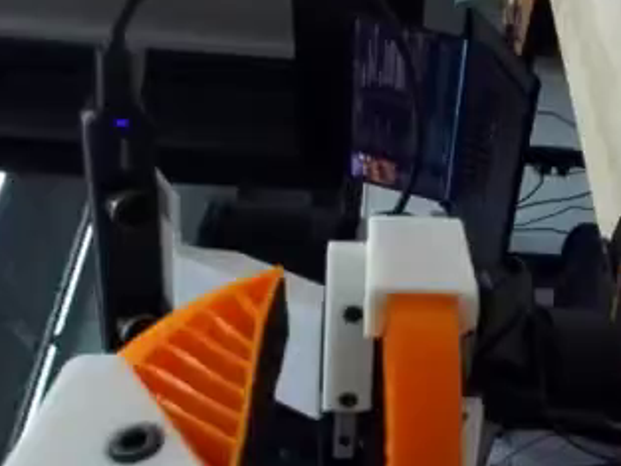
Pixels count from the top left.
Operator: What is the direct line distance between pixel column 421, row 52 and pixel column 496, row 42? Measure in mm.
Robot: 151 mm
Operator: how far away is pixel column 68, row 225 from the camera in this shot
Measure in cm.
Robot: 314.6 cm
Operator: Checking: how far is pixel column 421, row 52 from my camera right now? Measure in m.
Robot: 1.118 m
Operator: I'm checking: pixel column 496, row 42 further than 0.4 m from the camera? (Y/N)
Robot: Y
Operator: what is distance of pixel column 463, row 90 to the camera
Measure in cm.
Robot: 110.7 cm
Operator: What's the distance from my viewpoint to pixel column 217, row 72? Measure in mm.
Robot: 3527 mm
